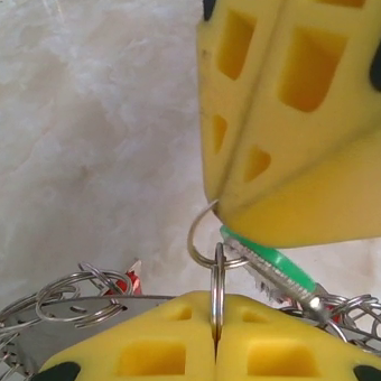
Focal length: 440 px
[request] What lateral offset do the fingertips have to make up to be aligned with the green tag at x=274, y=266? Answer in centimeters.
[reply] Right 1.2 centimeters.
